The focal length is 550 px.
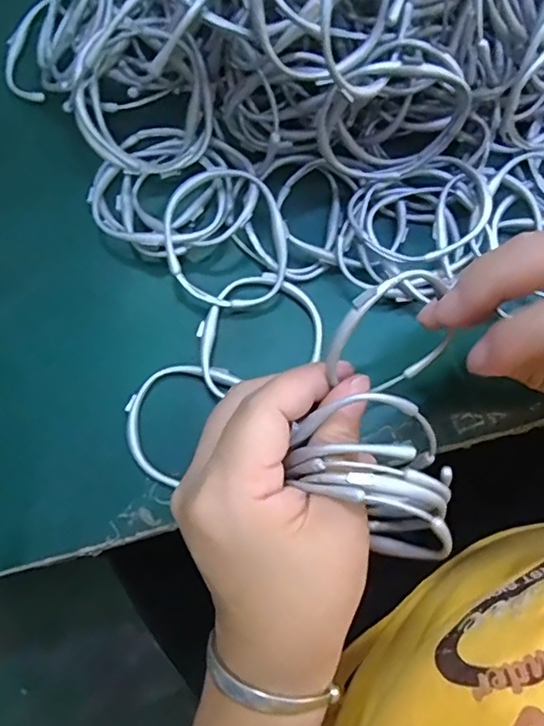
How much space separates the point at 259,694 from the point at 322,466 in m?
0.081

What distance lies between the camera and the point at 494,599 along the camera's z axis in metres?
0.222

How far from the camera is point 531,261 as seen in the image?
0.181 m

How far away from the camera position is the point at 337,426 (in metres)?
0.201

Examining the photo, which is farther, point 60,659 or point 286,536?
point 60,659

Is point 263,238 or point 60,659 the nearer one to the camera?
point 263,238

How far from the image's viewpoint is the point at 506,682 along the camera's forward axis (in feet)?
0.574

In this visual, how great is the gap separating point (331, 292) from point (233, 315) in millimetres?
52

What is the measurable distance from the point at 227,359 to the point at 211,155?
11.0 centimetres

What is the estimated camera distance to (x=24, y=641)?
880 millimetres

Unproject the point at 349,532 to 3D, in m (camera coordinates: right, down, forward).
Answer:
(0.027, 0.059, 0.191)

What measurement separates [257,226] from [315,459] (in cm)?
13.6

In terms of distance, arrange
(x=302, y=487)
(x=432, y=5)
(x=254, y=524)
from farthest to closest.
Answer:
(x=432, y=5) → (x=302, y=487) → (x=254, y=524)

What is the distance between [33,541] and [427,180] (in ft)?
0.857

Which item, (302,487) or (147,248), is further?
(147,248)

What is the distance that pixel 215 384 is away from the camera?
0.262 metres

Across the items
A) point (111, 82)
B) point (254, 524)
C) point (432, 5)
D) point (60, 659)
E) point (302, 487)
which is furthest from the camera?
point (60, 659)

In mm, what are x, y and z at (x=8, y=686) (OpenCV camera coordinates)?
(-414, 507, 861)

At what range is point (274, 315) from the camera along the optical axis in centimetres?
27.9

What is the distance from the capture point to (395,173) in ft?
0.904

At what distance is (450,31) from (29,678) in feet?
3.329

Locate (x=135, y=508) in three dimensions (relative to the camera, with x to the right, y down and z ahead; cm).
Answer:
(-6.3, 6.7, 25.3)

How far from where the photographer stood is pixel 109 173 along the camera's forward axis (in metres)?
0.286
